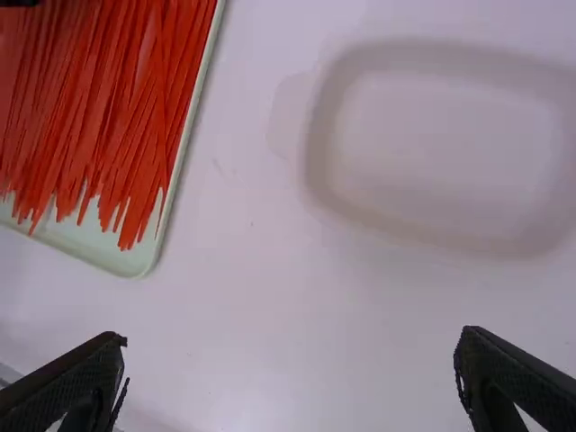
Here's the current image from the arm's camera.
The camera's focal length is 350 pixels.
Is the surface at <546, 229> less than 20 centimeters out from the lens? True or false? False.
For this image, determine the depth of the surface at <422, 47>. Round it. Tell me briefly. Roughly 27 centimeters from the viewpoint.
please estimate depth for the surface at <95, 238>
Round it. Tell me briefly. Somewhere near 35 centimeters.
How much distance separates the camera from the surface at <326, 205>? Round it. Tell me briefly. Close to 29 centimeters.
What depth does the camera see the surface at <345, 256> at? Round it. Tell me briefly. I'd estimate 29 centimeters.
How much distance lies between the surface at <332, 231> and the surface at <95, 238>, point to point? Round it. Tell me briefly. That's roughly 24 centimeters.
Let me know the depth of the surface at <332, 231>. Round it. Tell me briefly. 29 centimeters or so.
